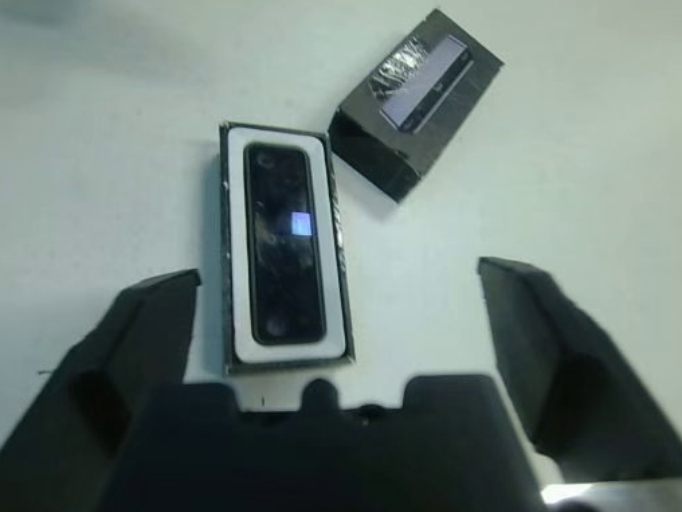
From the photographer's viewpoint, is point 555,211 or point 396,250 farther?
point 555,211

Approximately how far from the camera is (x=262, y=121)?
20.1cm

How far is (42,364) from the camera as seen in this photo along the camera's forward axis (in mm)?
133

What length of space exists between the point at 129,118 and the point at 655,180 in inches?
13.31

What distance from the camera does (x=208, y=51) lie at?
0.206 meters

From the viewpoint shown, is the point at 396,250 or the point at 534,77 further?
the point at 534,77

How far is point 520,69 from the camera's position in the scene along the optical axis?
0.288 meters

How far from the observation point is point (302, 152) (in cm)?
17.6

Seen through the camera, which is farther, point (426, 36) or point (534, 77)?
point (534, 77)

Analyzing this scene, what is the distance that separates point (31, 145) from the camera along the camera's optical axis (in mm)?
160

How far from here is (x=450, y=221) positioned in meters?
0.217

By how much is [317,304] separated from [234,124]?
8.3 centimetres

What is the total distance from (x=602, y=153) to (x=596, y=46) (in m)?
0.111

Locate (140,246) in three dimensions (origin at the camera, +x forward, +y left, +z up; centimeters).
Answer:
(15.9, 8.0, 0.4)

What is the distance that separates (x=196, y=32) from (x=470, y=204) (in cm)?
16.8

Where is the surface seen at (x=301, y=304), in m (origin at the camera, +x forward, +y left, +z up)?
(0.150, 0.015, -0.018)

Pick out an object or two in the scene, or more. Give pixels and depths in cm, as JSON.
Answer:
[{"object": "box", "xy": [281, 348], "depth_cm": 14.2}]

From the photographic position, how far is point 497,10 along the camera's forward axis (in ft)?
1.004
